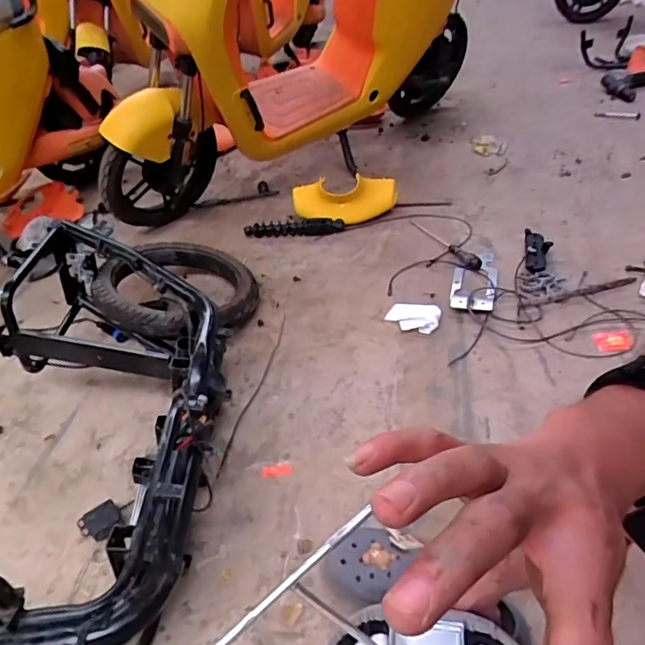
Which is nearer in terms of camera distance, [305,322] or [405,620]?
[405,620]

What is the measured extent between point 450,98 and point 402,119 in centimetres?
27.9

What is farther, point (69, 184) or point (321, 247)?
point (69, 184)

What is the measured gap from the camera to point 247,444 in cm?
93.8

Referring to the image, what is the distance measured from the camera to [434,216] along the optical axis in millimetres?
1491

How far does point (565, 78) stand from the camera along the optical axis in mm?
2310

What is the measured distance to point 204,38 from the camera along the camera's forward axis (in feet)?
3.609

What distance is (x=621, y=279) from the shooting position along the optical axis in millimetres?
1172

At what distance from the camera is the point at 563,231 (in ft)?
4.451

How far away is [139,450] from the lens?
0.944m

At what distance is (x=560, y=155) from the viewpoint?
1.719 meters

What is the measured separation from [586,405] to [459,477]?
0.152m

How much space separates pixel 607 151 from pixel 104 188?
62.26 inches

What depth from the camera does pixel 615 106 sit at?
201.9 cm

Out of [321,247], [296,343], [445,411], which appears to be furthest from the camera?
[321,247]

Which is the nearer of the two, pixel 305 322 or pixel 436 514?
pixel 436 514

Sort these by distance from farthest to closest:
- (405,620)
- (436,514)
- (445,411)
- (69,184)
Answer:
(69,184), (445,411), (436,514), (405,620)

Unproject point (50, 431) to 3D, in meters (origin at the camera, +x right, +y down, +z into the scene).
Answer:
(-0.535, 0.214, 1.013)

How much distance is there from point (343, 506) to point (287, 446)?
162 millimetres

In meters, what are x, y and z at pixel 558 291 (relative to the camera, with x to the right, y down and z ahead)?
(0.532, -0.070, 1.162)

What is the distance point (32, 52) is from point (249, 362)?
1025mm

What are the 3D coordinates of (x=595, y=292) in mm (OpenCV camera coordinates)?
(608, -67, 1147)

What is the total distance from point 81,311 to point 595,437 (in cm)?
114.5
